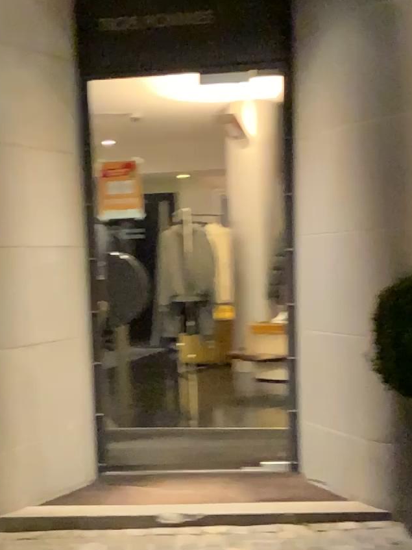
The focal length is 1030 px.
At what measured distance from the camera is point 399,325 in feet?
12.5

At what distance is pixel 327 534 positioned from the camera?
4292 millimetres

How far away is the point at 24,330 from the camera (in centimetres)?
490

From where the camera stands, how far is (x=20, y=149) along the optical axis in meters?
4.99

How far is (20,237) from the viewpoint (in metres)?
4.93

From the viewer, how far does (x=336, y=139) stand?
15.4ft
